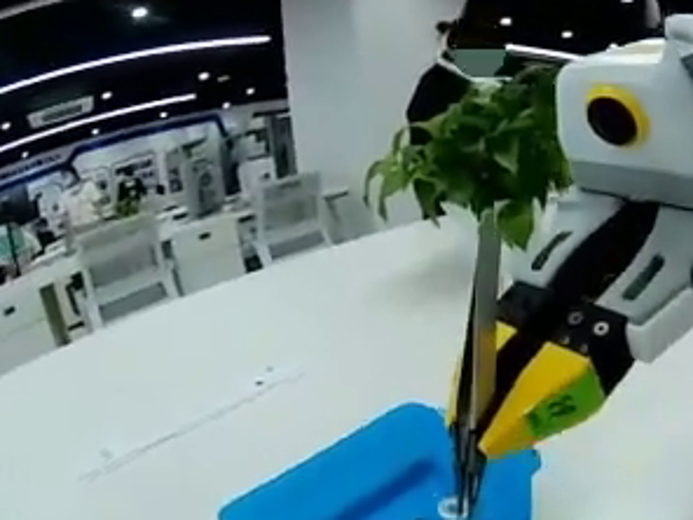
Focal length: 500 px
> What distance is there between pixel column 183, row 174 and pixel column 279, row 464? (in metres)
3.443 m
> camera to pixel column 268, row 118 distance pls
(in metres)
6.000 m
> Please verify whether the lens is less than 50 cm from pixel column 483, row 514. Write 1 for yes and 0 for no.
1
